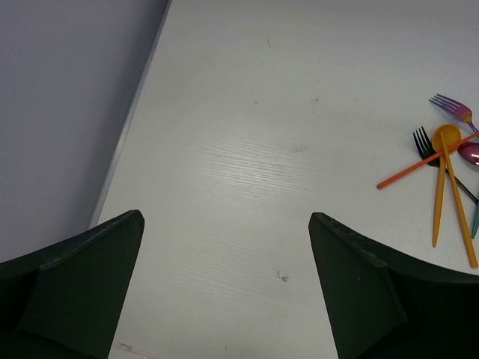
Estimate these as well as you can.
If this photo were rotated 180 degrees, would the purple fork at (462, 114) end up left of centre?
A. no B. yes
B
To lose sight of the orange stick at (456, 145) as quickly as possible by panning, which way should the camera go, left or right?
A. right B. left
B
